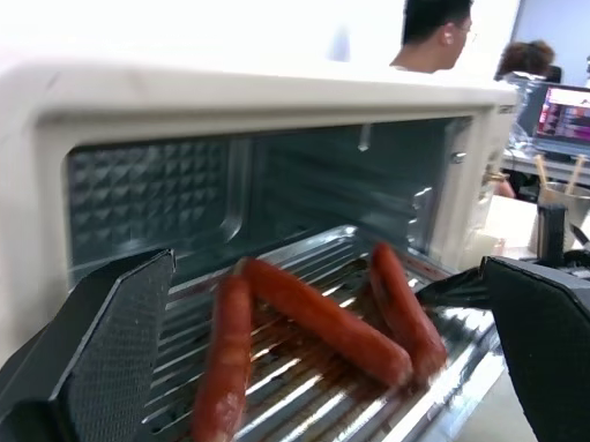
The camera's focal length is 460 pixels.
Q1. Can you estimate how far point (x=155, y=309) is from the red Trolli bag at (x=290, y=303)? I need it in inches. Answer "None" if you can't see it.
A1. None

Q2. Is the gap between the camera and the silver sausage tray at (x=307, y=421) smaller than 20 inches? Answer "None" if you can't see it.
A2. yep

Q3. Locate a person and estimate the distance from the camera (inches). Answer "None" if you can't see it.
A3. (x=441, y=13), 45.9 inches

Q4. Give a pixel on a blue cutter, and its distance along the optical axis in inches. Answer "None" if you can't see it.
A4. None

